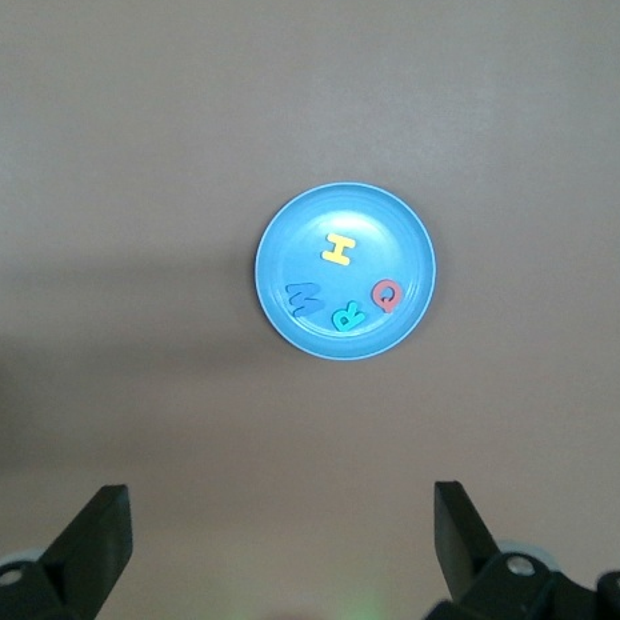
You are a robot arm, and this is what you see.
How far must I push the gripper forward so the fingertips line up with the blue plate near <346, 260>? Roughly 0.425 meters
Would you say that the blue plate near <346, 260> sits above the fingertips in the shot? Yes
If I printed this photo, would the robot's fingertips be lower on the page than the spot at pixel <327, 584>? No
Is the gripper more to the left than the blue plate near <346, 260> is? Yes
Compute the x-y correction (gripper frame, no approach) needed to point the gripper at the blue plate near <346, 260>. 0.047 meters to the right, then 0.057 meters up
